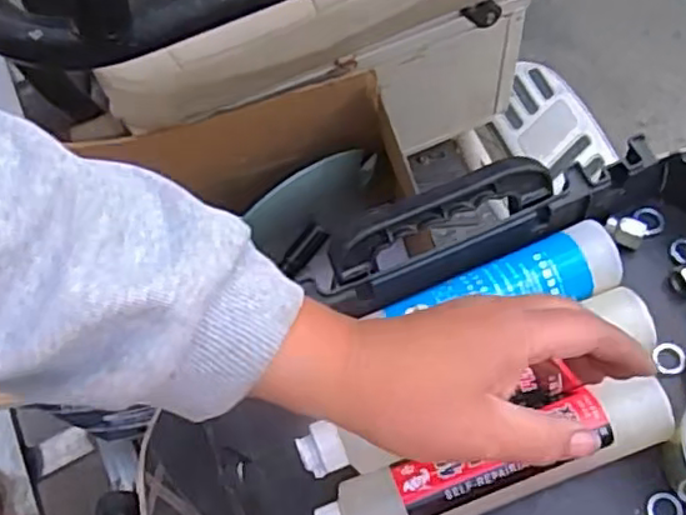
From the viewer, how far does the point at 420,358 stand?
0.994 feet

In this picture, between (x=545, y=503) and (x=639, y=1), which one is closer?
(x=545, y=503)

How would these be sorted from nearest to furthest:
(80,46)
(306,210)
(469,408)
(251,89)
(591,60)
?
(469,408) → (80,46) → (251,89) → (306,210) → (591,60)

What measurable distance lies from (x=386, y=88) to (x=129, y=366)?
1.668 ft

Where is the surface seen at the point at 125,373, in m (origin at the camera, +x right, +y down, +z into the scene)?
(-0.082, 0.044, 0.288)

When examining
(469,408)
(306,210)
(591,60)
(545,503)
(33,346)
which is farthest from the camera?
(591,60)

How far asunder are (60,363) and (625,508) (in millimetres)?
337

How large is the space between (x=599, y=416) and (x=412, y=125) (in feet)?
1.539

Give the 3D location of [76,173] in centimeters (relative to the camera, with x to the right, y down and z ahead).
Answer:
(-9.8, -3.1, 28.8)

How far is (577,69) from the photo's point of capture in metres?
1.191

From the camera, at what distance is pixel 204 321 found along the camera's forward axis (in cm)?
29.0

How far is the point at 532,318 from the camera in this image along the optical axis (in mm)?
315

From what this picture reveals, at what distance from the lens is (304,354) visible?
1.007 feet

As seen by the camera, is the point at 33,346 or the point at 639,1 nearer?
the point at 33,346

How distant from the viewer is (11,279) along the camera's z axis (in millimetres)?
272

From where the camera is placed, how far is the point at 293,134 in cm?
71.8

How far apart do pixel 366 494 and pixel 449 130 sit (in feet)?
1.707

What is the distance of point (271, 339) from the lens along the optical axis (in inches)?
11.70

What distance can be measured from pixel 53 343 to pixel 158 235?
2.24 inches

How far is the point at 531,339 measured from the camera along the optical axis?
30.9 cm

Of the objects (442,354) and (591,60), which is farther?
(591,60)

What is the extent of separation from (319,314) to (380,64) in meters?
0.426

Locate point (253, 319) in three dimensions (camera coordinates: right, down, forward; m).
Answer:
(-0.035, 0.024, 0.297)
